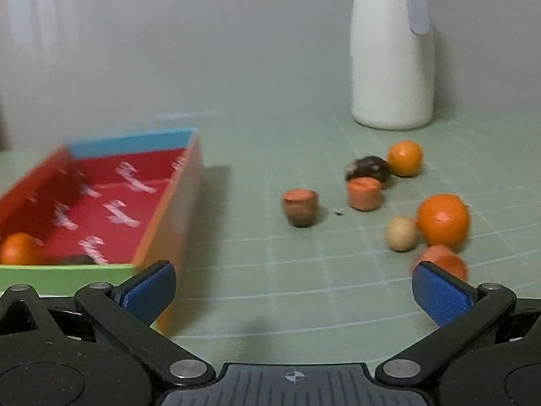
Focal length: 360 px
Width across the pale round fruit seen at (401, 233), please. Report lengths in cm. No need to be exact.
approx. 2 centimeters
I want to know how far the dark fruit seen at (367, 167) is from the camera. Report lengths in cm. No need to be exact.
approx. 32 centimeters
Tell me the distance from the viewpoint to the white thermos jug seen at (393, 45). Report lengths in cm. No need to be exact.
approx. 45 centimeters
